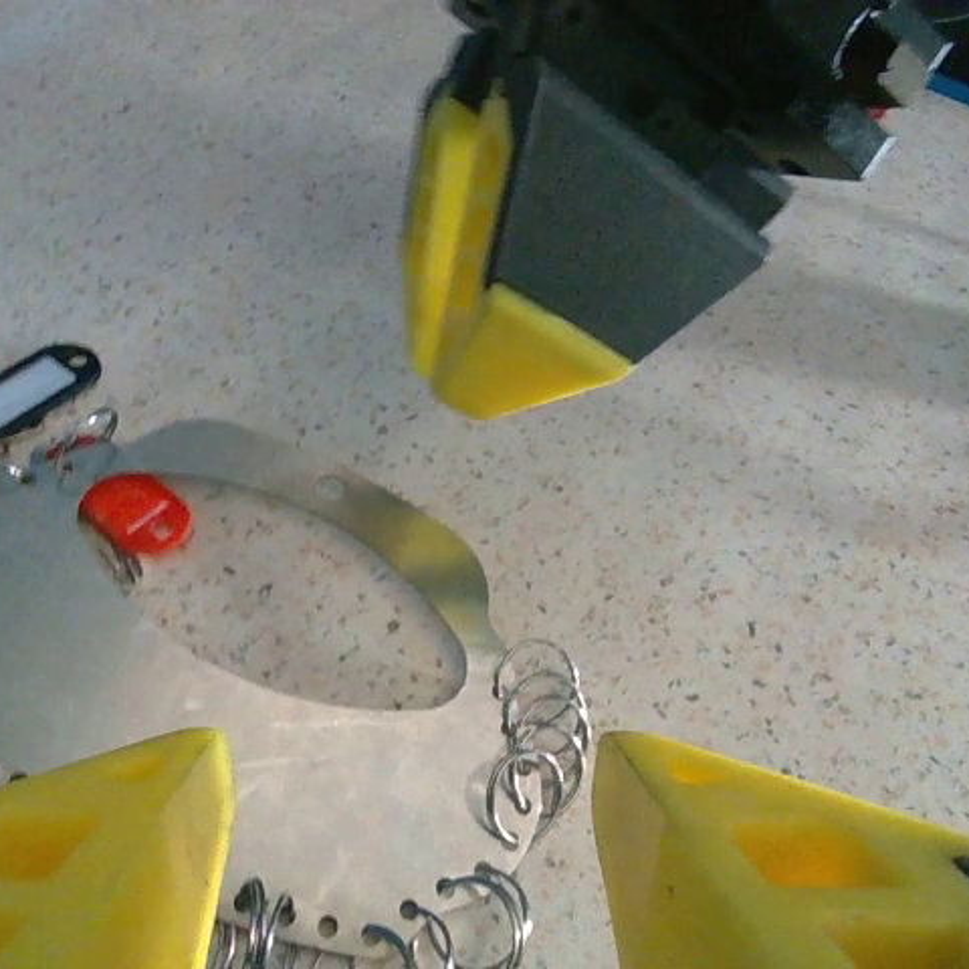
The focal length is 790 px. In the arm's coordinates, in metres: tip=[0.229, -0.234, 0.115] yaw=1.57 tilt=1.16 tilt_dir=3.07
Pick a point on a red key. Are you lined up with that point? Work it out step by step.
Red key: pixel (140, 513)
Spot straight below the gripper: (334, 926)
Gap right in the picture: about -0.062 m
Gap up in the picture: about 0.098 m
Picture right, in the arm's axes = (cos(yaw), sin(yaw)) = (cos(1.57), sin(1.57)) = (0.001, 1.000)
Picture up, in the arm's axes = (-sin(yaw), cos(yaw)) = (-1.000, 0.001)
Move = gap right * picture right + gap up * picture up = -0.062 * (0.001, 1.000) + 0.098 * (-1.000, 0.001) = (-0.098, -0.062) m
Target = tip + move = (0.229, -0.234) + (-0.098, -0.062) = (0.131, -0.296) m
Distance to move = sqrt((-0.098)^2 + (-0.062)^2) = 0.116 m
Lined up (within 0.02 m)? 0.116 >= 0.02, so no
